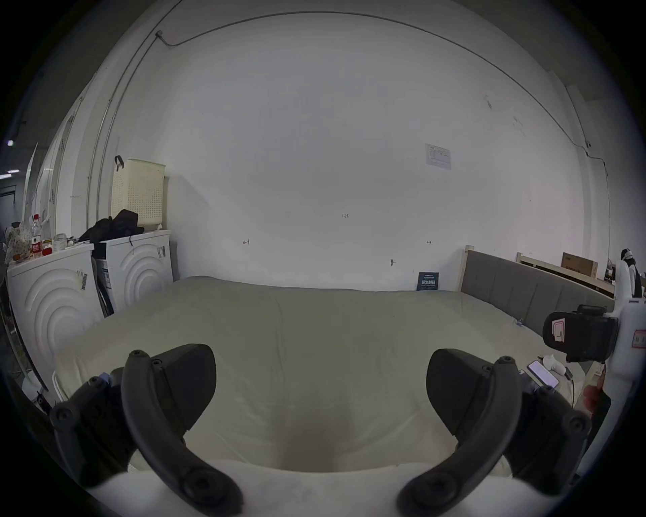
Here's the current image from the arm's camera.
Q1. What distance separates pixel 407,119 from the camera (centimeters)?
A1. 104.4 cm

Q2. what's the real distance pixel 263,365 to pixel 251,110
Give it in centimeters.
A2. 149.4 cm

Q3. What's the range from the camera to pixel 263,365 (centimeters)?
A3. 48.2 cm

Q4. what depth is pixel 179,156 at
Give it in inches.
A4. 42.0 in

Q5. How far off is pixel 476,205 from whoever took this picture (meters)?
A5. 1.154 m

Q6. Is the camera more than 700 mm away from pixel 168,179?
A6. yes

